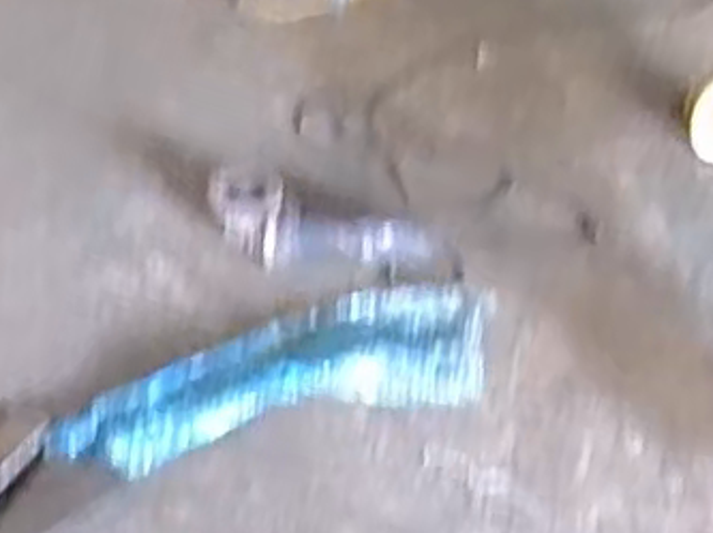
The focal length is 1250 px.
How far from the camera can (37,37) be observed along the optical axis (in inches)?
74.29

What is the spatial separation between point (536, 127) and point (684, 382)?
48.8 centimetres

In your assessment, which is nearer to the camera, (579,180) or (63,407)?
(63,407)

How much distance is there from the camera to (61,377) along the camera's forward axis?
4.606 ft

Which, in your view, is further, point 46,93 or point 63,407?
point 46,93

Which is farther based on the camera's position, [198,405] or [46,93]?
[46,93]

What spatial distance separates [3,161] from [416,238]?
57.0cm

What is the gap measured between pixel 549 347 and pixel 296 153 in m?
0.489

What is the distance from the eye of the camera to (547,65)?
6.452 ft

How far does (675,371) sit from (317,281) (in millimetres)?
444

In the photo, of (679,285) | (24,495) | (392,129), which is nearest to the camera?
(24,495)

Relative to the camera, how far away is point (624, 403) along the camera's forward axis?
57.05 inches

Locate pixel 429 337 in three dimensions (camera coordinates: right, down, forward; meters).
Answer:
(0.085, 0.084, 1.470)

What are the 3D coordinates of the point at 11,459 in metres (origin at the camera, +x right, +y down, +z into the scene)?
(-0.359, 0.200, 1.270)

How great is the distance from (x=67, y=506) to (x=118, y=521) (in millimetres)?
55

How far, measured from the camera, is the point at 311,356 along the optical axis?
1.418 m

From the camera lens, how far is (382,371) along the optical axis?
4.664 ft

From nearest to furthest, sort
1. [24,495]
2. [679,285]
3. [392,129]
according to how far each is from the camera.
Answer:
[24,495] < [679,285] < [392,129]

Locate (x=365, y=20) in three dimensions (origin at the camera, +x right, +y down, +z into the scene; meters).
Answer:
(0.012, -0.377, 1.971)

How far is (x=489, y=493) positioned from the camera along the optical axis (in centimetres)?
133.3

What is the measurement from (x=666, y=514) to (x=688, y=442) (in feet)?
0.409

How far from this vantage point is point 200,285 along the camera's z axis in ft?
4.936

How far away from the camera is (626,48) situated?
2.026 meters
